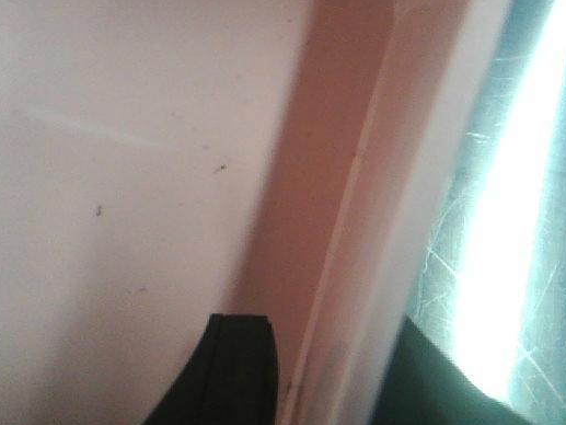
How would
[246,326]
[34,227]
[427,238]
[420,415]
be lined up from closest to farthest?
[420,415] < [246,326] < [34,227] < [427,238]

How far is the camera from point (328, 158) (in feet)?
0.58

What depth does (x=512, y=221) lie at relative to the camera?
191mm

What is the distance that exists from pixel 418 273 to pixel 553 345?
5.1 cm

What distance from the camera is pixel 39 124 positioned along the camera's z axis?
0.556 ft

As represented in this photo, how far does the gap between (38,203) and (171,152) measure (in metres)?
0.04

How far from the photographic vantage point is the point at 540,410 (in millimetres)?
181

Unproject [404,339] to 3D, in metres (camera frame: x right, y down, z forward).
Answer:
(0.021, 0.021, 0.091)

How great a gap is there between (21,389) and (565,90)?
211 mm

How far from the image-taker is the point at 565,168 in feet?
0.63

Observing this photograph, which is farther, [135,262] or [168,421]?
[135,262]

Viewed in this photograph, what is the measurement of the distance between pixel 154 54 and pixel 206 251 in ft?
0.21

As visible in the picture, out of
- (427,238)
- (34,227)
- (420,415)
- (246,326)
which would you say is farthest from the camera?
(427,238)

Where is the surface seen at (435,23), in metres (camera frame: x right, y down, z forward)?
(0.047, -0.058, 0.165)

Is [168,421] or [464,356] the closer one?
[168,421]

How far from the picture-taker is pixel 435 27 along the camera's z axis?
16.5cm

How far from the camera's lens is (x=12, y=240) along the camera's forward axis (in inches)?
6.68

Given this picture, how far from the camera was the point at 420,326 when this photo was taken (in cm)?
18.8

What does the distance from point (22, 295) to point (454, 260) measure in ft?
0.46

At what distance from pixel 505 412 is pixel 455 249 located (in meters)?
0.12

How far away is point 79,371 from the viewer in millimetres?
172

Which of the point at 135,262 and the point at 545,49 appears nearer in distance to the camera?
the point at 135,262

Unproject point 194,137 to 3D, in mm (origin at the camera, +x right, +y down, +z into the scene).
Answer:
(-28, -24, 172)
